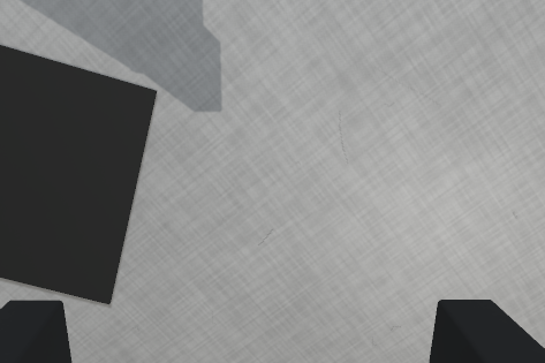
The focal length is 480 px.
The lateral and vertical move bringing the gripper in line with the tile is 8 centimetres left and 1 centimetre up.
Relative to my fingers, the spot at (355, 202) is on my right.
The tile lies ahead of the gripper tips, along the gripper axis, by 11 centimetres.
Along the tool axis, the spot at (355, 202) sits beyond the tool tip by 11 centimetres.
